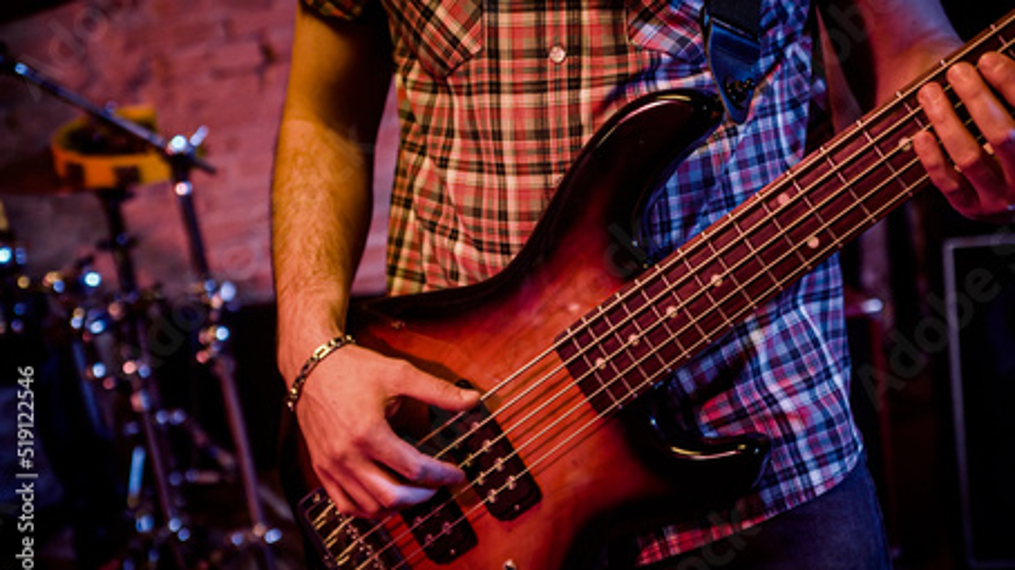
range the beaded bracelet at pixel (311, 367) to the guitar pickup at pixel (441, 528) = 15.3 centimetres.
est. distance the spot at (877, 43) to the spot at (835, 510) = 33.2 centimetres.
sensor-to-guitar pickup at pixel (441, 528) distance = 69.3 centimetres.
estimated depth of the beaded bracelet = 68.7 centimetres.
range to the spot at (835, 510) = 64.0 centimetres.
distance camera to the spot at (877, 43) = 66.9 centimetres.
